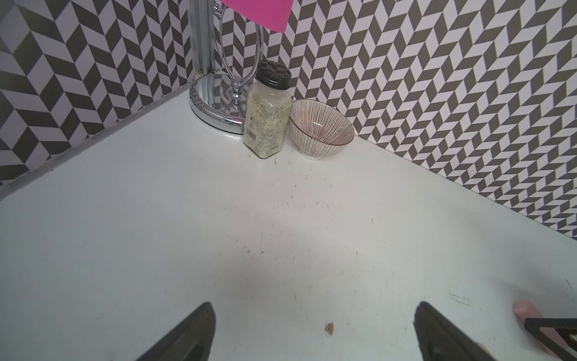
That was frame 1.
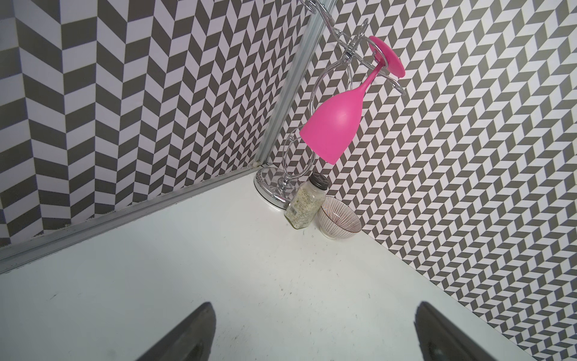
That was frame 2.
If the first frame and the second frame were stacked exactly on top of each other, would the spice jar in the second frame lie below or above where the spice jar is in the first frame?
below

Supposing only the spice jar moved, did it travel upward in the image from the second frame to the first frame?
yes

